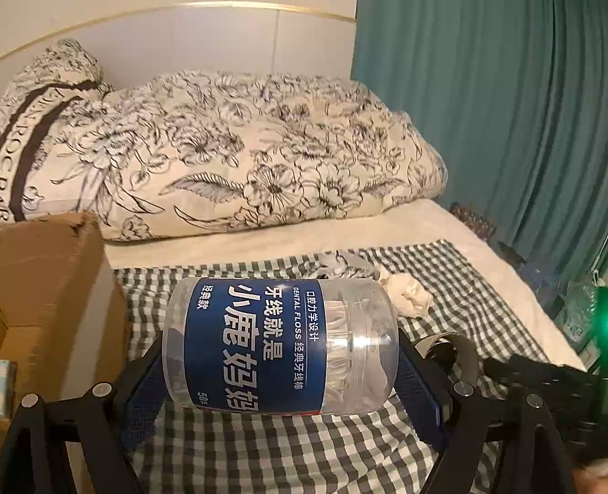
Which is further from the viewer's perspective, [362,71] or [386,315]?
[362,71]

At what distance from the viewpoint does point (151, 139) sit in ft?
1.31

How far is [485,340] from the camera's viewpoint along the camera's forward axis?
0.32 meters

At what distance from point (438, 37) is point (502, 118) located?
2.408 ft

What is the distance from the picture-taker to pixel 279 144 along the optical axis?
501mm

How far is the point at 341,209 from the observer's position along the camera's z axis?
0.54 m

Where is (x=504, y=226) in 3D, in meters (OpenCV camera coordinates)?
(1.602, -0.176, 1.834)

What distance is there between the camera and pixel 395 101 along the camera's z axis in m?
1.21

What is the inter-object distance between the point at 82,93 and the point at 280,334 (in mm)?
749

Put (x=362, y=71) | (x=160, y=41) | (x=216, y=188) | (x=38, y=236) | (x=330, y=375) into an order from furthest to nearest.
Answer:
(x=362, y=71), (x=160, y=41), (x=216, y=188), (x=38, y=236), (x=330, y=375)

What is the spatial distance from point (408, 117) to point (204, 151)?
0.61 metres

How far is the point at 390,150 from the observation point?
0.61 meters

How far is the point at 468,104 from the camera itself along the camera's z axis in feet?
4.21

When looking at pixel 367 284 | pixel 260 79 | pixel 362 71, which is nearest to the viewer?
pixel 367 284

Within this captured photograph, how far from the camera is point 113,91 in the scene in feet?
2.24

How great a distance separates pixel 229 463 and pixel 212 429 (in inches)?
1.52

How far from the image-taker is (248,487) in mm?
160

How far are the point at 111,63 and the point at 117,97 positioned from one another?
45.6 cm

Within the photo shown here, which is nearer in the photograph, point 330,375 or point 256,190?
point 330,375

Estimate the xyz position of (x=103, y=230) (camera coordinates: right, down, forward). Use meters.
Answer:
(-0.322, -0.029, 0.373)

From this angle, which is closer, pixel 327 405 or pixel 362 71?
pixel 327 405

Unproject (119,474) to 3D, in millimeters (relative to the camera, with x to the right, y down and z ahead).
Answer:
(-39, 49, 36)
